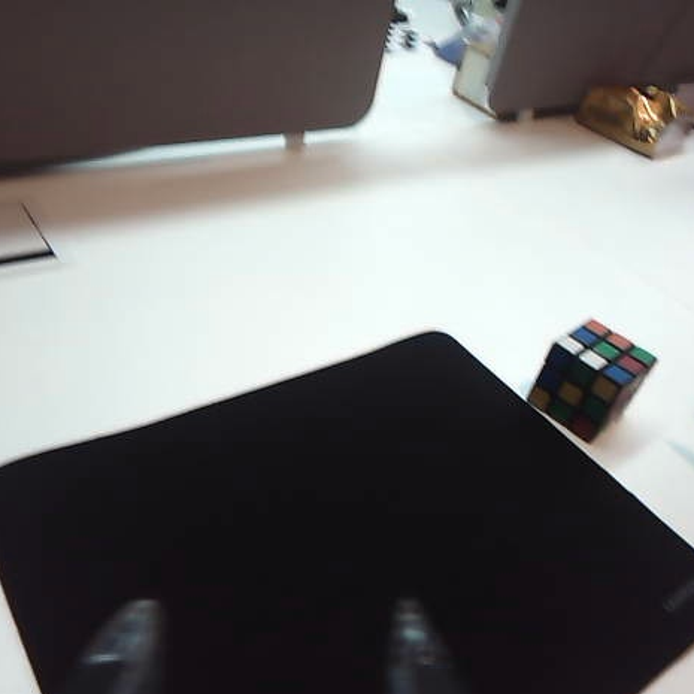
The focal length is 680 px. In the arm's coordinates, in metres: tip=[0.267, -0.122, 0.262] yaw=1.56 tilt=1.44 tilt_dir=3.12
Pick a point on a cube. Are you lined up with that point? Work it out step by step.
Cube: at (594, 369)
Going straight down, the gripper lands: below the picture
Gap right in the picture: about 0.204 m
Gap up in the picture: about 0.324 m
Picture right, in the arm's axes = (cos(yaw), sin(yaw)) = (cos(1.56), sin(1.56)) = (0.011, 1.000)
Picture up, in the arm's axes = (-sin(yaw), cos(yaw)) = (-1.000, 0.011)
Move = gap right * picture right + gap up * picture up = 0.204 * (0.011, 1.000) + 0.324 * (-1.000, 0.011) = (-0.322, 0.208) m
New position = tip + move = (0.267, -0.122) + (-0.322, 0.208) = (-0.055, 0.086) m
Distance to move = sqrt((-0.322)^2 + 0.208^2) = 0.383 m
Lined up (within 0.02 m)? 0.383 >= 0.02, so no
